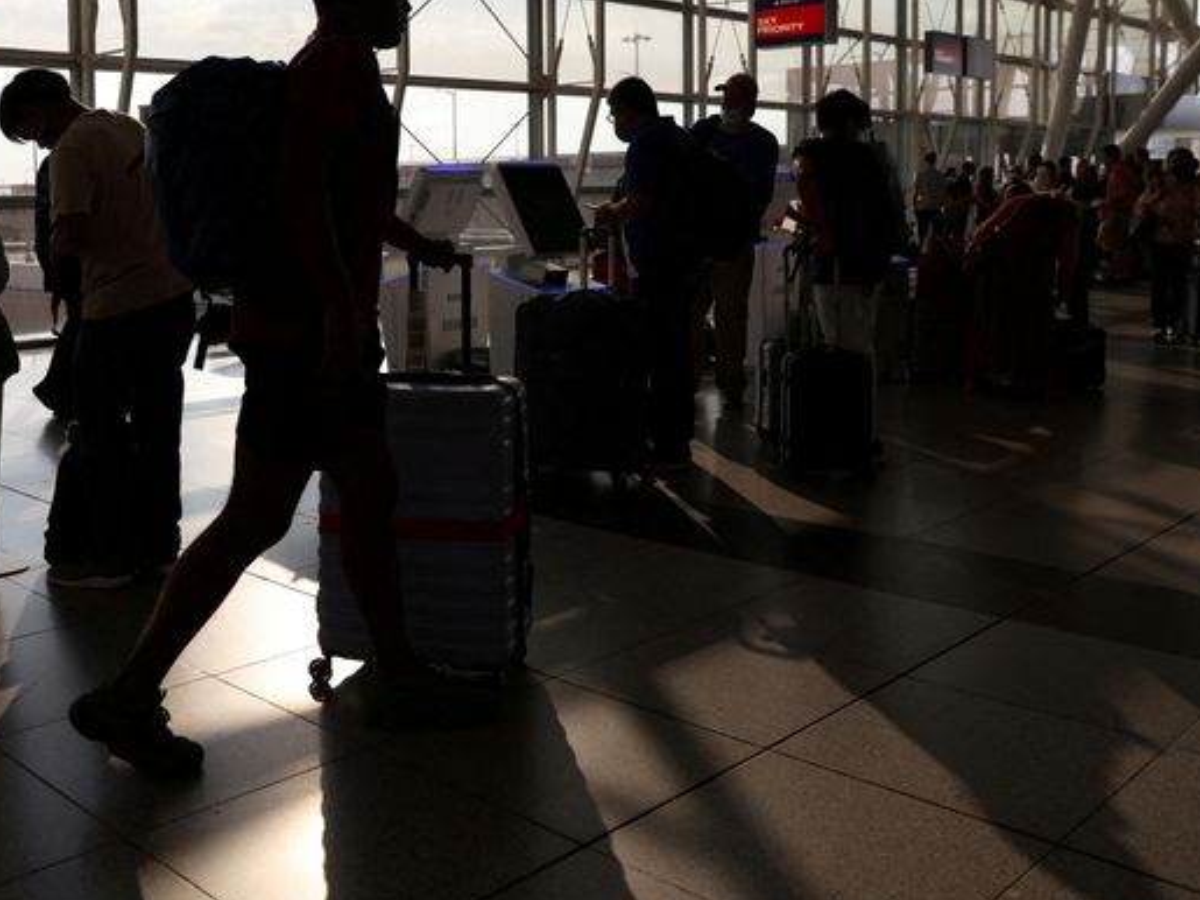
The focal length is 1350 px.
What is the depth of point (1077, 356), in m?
6.910
